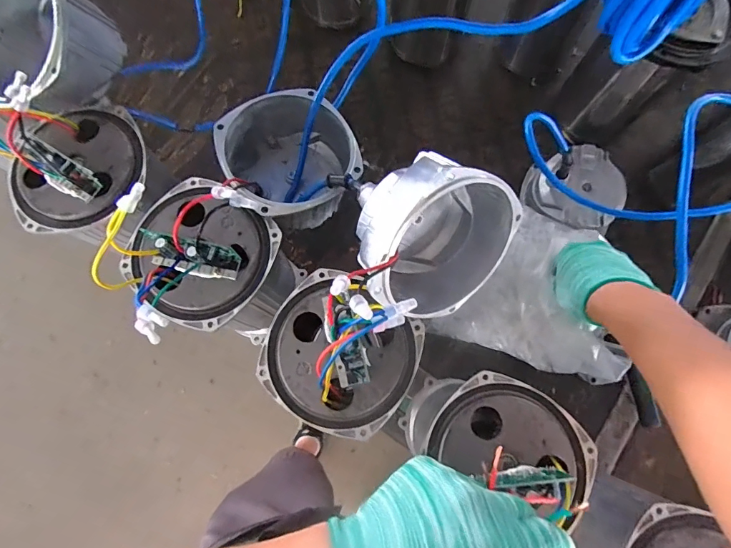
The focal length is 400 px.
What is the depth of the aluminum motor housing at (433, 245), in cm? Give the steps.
Edge pixels: (427, 151), (427, 319)
Physical size ≈ 15.1 cm
Size in pixels = 319 - 151 = 168 px
Distance = focal length * physical size / size in pixels = 400 * 15.1 / 168 = 36.0 cm
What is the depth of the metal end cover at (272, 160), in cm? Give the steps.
Edge pixels: (234, 108), (332, 215)
Physical size ≈ 15.6 cm
Size in pixels = sqrt((332 - 234)^2 + (215 - 108)^2) = 145 px
Distance = focal length * physical size / size in pixels = 400 * 15.6 / 145 = 43.0 cm
